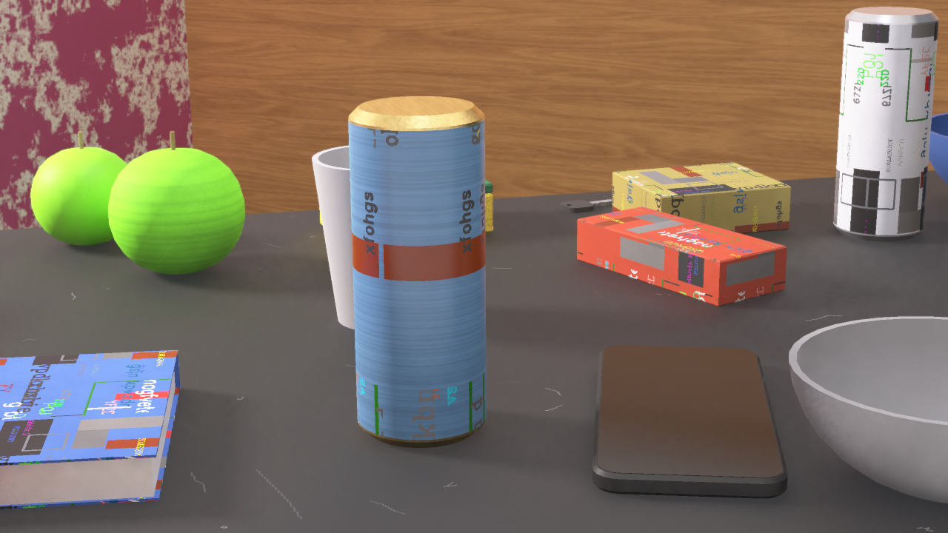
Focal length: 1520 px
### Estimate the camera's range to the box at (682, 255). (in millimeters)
797mm

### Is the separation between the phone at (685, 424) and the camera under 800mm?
Yes

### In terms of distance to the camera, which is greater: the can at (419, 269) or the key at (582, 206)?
The key

